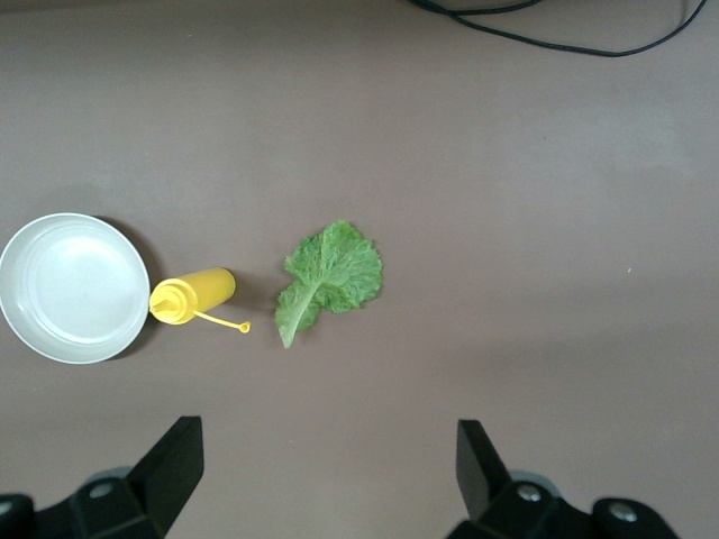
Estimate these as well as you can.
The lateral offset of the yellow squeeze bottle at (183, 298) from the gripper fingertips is 16.5 centimetres left.
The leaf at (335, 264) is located 40.1 centimetres from the end effector's fingertips.
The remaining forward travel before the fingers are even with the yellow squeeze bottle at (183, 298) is 27.3 centimetres.
